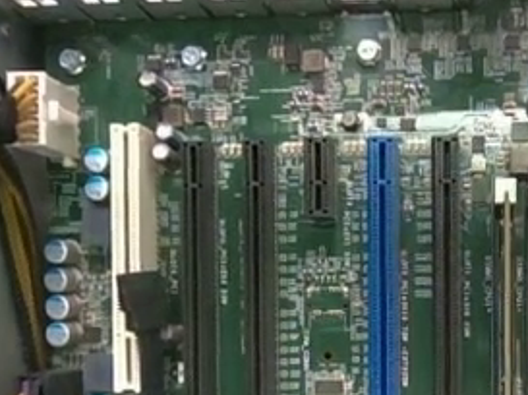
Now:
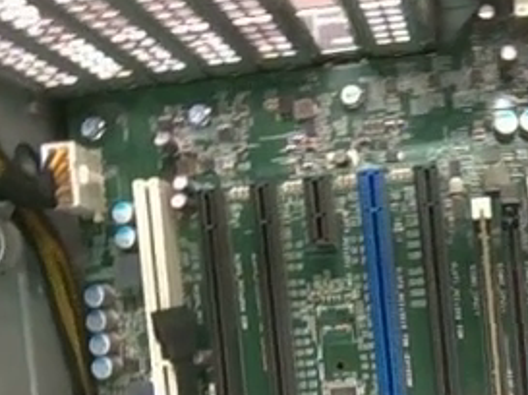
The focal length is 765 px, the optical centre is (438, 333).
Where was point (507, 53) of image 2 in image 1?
out of view
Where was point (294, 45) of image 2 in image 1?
out of view
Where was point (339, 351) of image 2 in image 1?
[328, 339]
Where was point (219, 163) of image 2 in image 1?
[211, 114]
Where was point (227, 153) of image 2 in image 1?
[221, 104]
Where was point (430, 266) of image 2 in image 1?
[440, 252]
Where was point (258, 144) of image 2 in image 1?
[257, 96]
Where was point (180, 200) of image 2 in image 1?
[163, 151]
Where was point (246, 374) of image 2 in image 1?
[221, 356]
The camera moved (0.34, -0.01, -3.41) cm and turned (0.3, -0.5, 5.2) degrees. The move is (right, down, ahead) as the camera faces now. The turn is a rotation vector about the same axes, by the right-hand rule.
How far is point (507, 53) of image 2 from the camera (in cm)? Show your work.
Match in image 1: out of view, so can't triangulate
Estimated depth ~ 26.9 cm
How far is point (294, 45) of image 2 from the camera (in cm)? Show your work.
Match in image 1: out of view, so can't triangulate
Estimated depth ~ 26.6 cm
